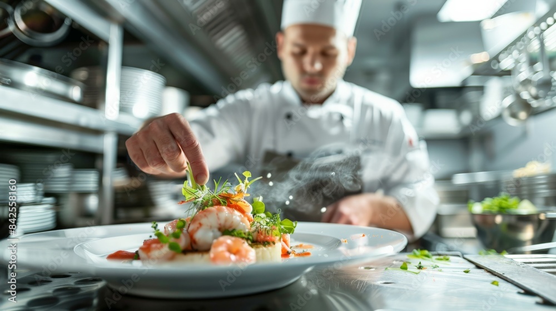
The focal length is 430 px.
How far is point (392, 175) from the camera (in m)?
0.850
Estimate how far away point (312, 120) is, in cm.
88.7
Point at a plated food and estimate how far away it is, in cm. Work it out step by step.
Pixel: (218, 229)
Edge pixels: (107, 257), (295, 222)
Span in pixels = sqrt((295 - 107)**2 + (257 - 222)**2) = 191 px
True span ~ 16.8 cm
Distance from the camera = focal length * true span / span in pixels = 430 * 16.8 / 191 = 37.8 cm
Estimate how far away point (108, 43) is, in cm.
73.5
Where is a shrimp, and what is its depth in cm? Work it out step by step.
Pixel: (214, 225)
Edge pixels: (190, 236), (242, 214)
Span in pixels = sqrt((242 - 190)**2 + (236 - 214)**2) = 56 px
True span ~ 4.9 cm
Distance from the camera = focal length * true span / span in pixels = 430 * 4.9 / 56 = 37.6 cm
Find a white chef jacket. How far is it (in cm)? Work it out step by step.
Pixel: (321, 128)
Edge pixels: (203, 110), (428, 166)
Span in pixels = sqrt((428 - 203)**2 + (166 - 110)**2) = 232 px
True span ~ 48.8 cm
Distance from the camera = focal length * true span / span in pixels = 430 * 48.8 / 232 = 90.4 cm
